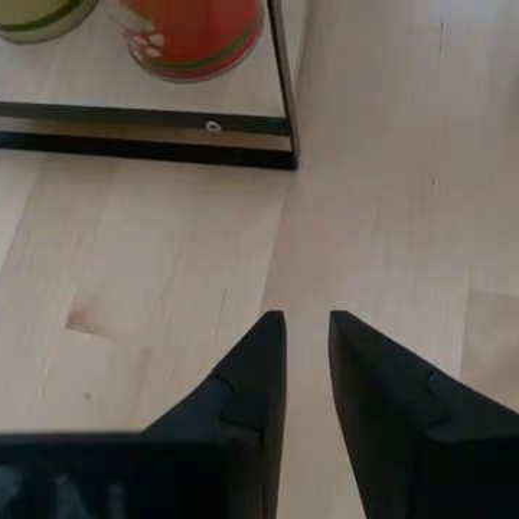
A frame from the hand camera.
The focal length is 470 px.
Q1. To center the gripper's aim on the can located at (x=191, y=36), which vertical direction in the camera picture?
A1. up

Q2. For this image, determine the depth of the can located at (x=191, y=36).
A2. roughly 19 centimetres

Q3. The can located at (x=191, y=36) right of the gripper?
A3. no

